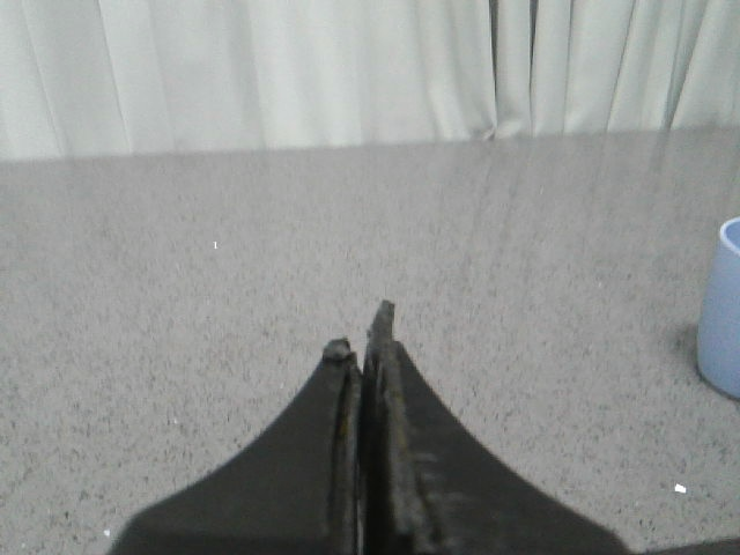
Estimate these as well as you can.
<question>What's the range from the camera to the surface at [377, 275]?</question>
<answer>0.522 m.</answer>
<question>how far is it the surface at [289, 116] to the surface at [510, 183]</question>
<answer>0.324 m.</answer>
<question>How far is the surface at [402, 106] away from the surface at [143, 117]?</question>
<answer>0.357 m.</answer>
